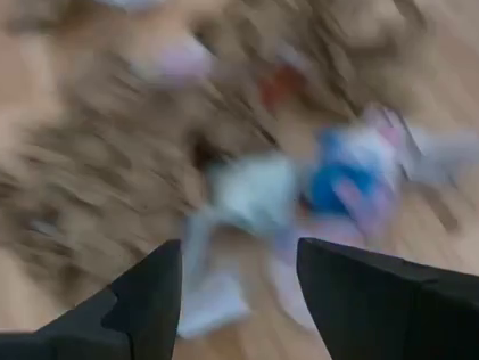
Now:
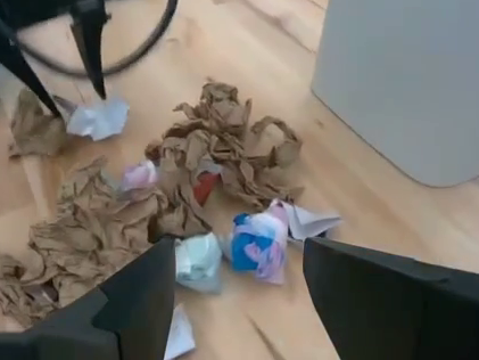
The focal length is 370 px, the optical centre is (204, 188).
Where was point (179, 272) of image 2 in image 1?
[231, 212]
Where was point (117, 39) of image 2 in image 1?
out of view
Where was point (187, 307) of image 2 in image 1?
[238, 259]
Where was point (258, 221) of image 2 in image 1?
[359, 145]
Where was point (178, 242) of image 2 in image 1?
[231, 167]
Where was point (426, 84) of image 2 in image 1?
out of view
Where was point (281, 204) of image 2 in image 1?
[386, 116]
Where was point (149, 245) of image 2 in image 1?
[193, 170]
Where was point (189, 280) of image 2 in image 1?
[246, 223]
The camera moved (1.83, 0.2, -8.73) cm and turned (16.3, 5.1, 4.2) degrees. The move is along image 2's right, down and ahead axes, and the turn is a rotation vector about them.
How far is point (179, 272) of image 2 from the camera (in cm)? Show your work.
In image 1: (231, 212)
Lens distortion: small
With the camera's turn undone = (231, 212) rotated by (-16.3, -5.1, -4.2) degrees = (204, 322)
Disparity in y = 322 - 272 = 50 px
Pixels from centre = 322 - 188 = 134 px
Depth = (focal length * move down - pixels from centre * move ahead) / disparity = (370 * 0.2 - 134 * (-8.73)) / 50 = (74 - (-1169.82)) / 50 = 1243.82 / 50 = 24.9 cm
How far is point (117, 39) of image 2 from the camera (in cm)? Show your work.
In image 1: out of view, so can't triangulate
Estimated depth: about 46.7 cm
